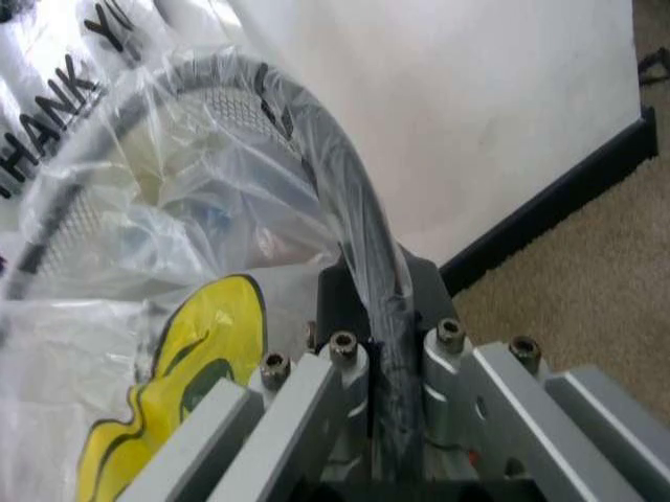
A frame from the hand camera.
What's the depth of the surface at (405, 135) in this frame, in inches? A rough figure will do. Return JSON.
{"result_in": 16}
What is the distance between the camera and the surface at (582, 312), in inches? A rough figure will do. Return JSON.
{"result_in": 16}
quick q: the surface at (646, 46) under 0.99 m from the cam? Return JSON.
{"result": true}
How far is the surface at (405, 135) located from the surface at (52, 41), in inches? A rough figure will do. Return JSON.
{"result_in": 14}
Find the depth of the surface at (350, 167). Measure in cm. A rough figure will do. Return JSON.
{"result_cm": 10}
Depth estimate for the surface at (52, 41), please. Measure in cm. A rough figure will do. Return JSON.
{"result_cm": 30}
